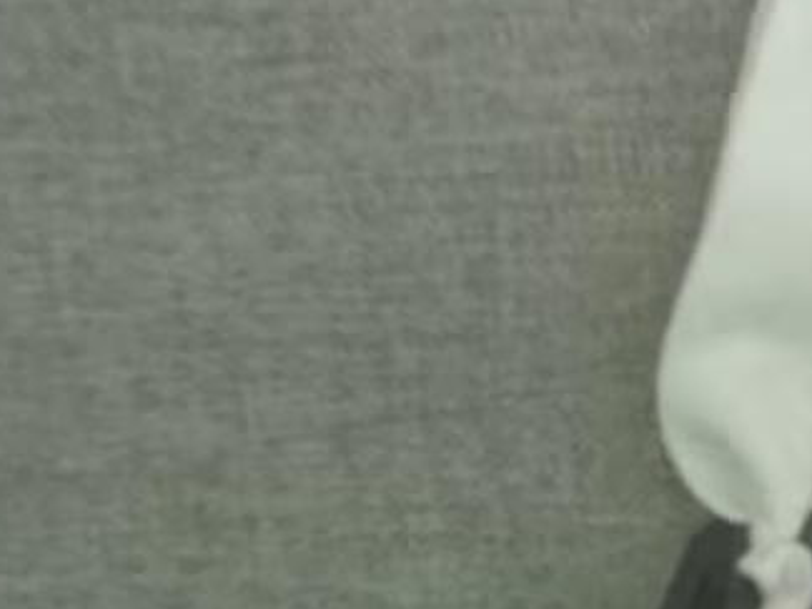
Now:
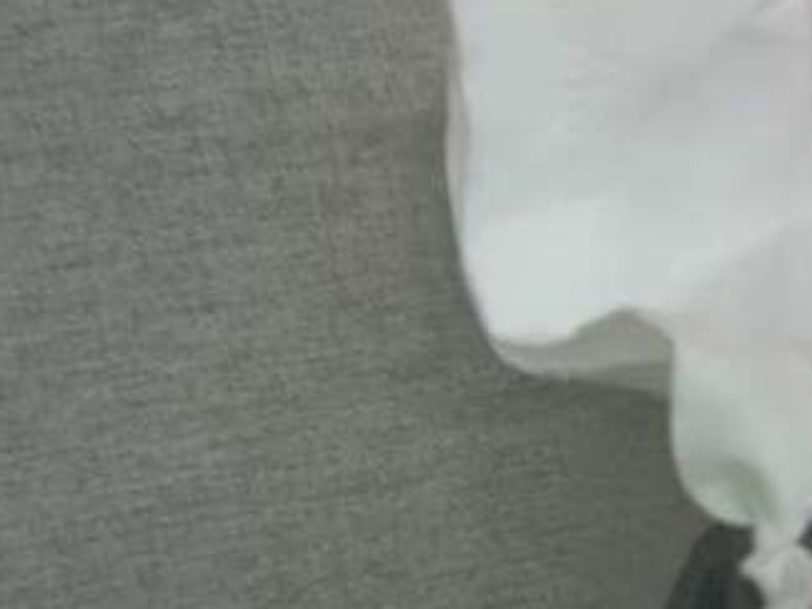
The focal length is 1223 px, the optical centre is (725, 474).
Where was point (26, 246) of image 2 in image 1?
out of view
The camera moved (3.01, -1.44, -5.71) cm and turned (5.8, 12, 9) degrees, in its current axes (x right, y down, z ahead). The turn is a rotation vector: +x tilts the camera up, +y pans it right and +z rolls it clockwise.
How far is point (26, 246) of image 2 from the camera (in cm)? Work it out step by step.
Same point in image 1: out of view, so can't triangulate
Estimated depth ≈ 15.5 cm
